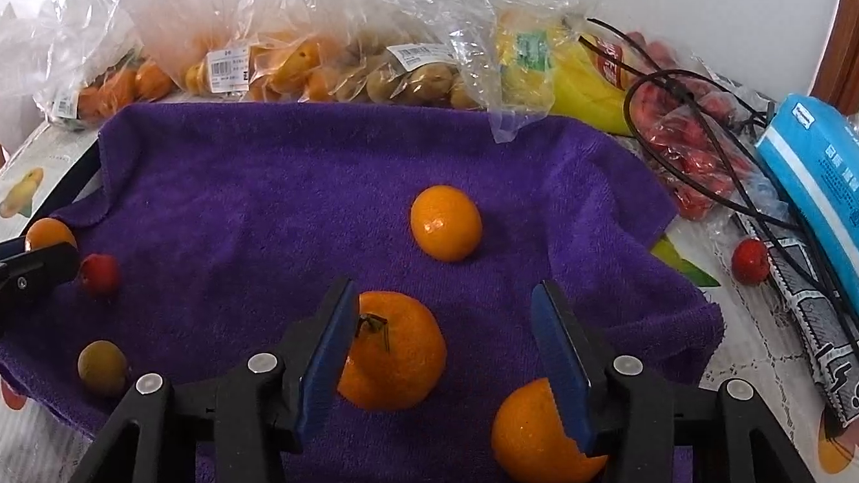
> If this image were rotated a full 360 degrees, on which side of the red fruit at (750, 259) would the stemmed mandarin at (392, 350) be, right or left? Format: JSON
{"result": "left"}
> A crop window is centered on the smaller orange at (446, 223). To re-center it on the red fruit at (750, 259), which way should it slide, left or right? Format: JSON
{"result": "right"}
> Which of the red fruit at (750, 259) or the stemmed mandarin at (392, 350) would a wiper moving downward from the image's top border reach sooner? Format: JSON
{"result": "the red fruit"}
